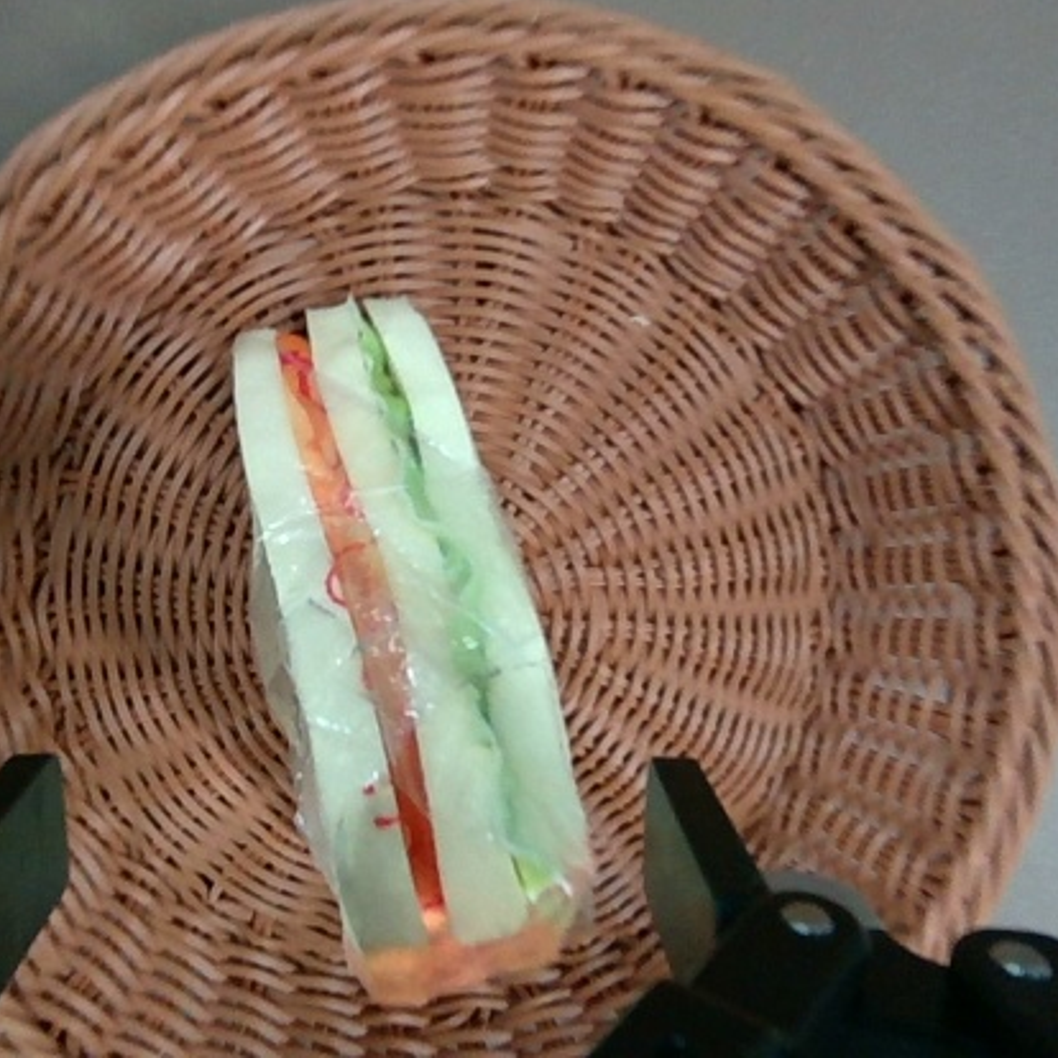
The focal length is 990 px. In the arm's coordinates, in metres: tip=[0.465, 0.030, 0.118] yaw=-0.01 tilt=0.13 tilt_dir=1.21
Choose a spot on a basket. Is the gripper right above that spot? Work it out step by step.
Basket: at (744, 387)
Spot straight below the gripper: (363, 762)
Gap right in the picture ≈ 0.101 m
Gap up in the picture ≈ 0.066 m
Picture right, in the arm's axes = (cos(yaw), sin(yaw)) = (cos(-0.01), sin(-0.01)) = (1.000, -0.010)
Picture up, in the arm's axes = (-sin(yaw), cos(yaw)) = (0.010, 1.000)
Move = gap right · picture right + gap up · picture up = 0.101 · (1.000, -0.010) + 0.066 · (0.010, 1.000) = (0.102, 0.065) m
New position = tip + move = (0.465, 0.030) + (0.102, 0.065) = (0.567, 0.095) m
Distance to move = √(0.102² + 0.065²) = 0.121 m
Lined up (within 0.02 m)? 0.121 ≥ 0.02, so no
